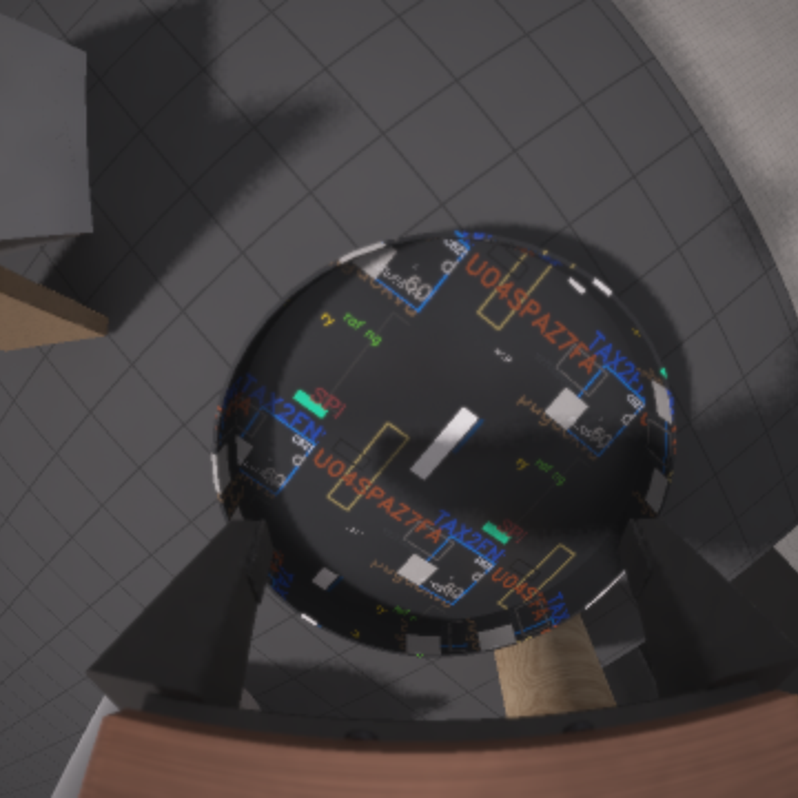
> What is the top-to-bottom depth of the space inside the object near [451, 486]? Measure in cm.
1.8
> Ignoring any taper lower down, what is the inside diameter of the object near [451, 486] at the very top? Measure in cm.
13.5
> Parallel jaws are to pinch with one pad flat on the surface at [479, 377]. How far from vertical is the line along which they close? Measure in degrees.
0
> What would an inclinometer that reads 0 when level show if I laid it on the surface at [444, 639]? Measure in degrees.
88
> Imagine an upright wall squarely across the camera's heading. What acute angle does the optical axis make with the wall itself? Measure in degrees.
18
